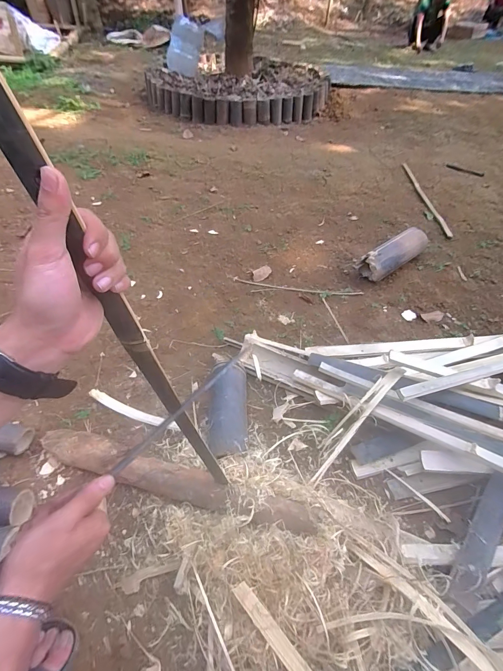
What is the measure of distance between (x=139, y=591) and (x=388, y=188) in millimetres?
1960

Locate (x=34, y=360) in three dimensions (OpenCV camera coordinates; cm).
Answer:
(-16.4, 1.9, 25.2)

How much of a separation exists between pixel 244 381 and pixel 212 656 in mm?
500

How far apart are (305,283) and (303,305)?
128 millimetres

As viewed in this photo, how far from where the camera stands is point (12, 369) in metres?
0.24

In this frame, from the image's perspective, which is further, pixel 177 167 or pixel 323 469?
pixel 177 167

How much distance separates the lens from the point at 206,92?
93.90 inches

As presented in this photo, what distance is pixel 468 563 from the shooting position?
56.3 centimetres

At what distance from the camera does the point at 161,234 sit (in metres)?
1.35

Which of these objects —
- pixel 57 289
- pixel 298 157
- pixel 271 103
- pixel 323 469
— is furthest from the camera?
pixel 271 103

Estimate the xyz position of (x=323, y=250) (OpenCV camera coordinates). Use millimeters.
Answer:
(289, -338, 1330)

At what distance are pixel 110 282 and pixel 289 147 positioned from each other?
2208mm

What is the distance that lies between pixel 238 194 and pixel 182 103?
45.52 inches

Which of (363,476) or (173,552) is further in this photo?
(363,476)

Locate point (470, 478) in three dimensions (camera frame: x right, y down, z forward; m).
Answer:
(0.472, 0.308, 0.716)

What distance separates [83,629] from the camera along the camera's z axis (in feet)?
1.71

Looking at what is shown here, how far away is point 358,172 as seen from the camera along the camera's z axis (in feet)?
6.22

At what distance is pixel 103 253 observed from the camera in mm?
260

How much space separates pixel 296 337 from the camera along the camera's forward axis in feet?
3.32

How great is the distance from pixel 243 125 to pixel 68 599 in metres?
2.58

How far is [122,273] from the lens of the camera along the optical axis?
0.28m

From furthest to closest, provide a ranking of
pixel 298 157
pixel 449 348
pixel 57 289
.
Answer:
pixel 298 157
pixel 449 348
pixel 57 289

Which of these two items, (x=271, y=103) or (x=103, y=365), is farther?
(x=271, y=103)
